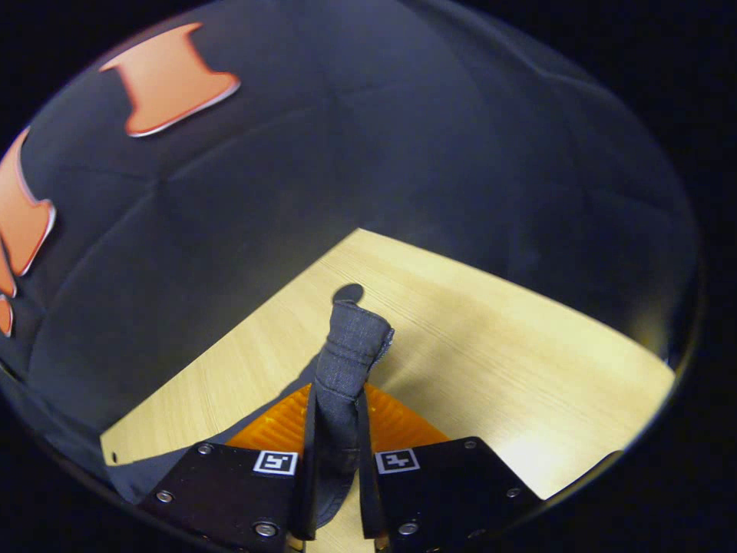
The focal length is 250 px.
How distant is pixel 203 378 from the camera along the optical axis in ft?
1.093

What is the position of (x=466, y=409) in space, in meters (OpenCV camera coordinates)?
(0.099, 0.141, 0.190)

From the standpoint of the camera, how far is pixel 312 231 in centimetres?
45.4

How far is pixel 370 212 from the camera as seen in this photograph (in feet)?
1.683

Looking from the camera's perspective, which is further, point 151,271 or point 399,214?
point 399,214

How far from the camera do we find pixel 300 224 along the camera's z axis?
1.413ft

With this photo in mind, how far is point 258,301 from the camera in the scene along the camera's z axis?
1.447 ft

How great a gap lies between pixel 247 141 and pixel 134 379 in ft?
1.879

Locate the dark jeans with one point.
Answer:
(345,361)

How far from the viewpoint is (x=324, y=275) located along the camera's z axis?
0.442m

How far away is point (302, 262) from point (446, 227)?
328 millimetres

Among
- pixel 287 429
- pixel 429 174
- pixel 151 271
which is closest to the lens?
pixel 287 429

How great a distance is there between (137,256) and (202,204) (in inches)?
5.46

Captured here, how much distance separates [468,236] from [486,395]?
1.422 ft

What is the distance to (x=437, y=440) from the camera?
0.078 m

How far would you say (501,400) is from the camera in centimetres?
18.3

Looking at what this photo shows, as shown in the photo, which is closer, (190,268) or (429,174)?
(190,268)

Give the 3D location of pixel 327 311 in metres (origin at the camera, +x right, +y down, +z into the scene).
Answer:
(-0.062, 0.061, 0.368)

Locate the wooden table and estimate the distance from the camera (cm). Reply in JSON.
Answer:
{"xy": [490, 361], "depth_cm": 22.3}
